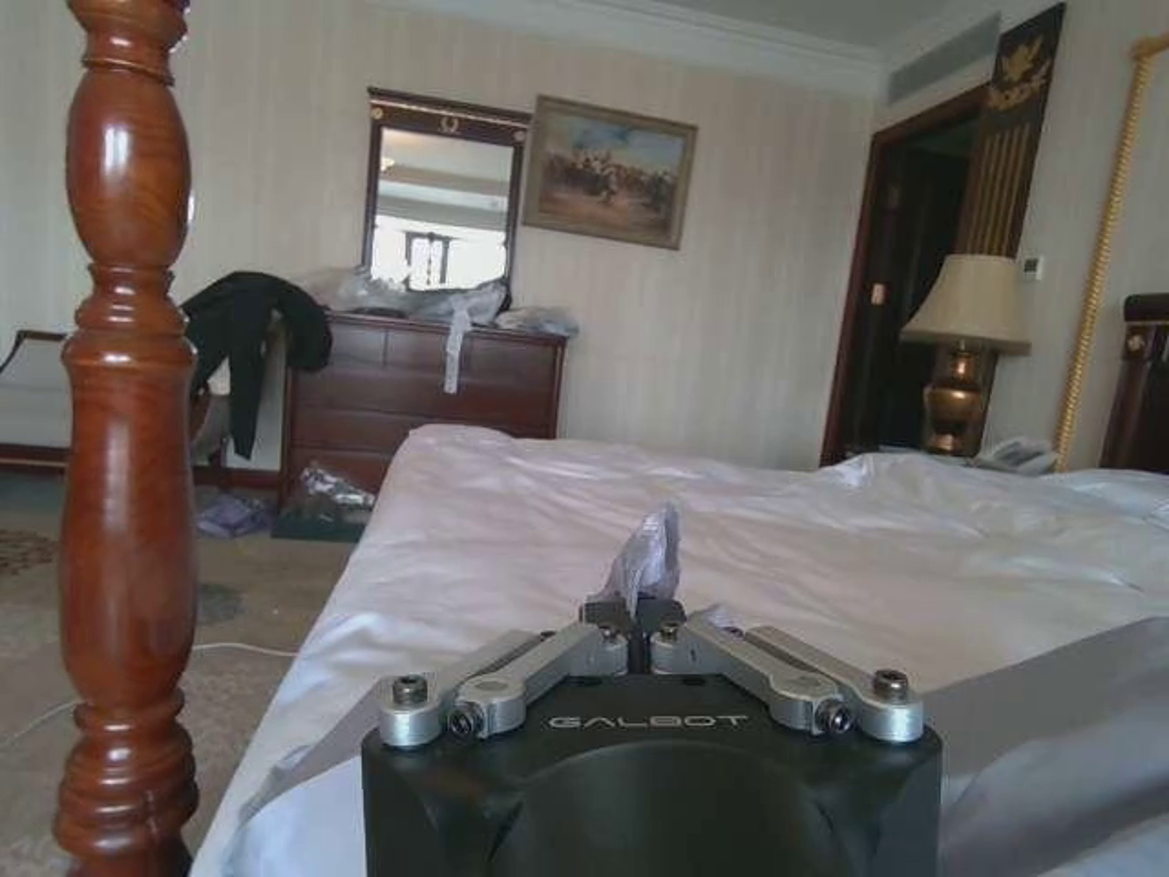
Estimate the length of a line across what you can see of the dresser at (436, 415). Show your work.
Real size ≈ 115.3 cm
Opposite edges: (286, 407), (556, 422)
Size in the image = √((556 - 286)² + (422 - 407)²) = 270 px
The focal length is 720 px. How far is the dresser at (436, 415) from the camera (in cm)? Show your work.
Depth = focal length · real size / size in the image = 720 · 115.3 / 270 = 307.5 cm
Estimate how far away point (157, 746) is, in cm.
59.3
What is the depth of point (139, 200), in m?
0.52
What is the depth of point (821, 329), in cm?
392.6
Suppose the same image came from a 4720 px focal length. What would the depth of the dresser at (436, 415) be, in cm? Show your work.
Depth = focal length · real size / size in the image = 4720 · 115.3 / 270 = 2015.6 cm
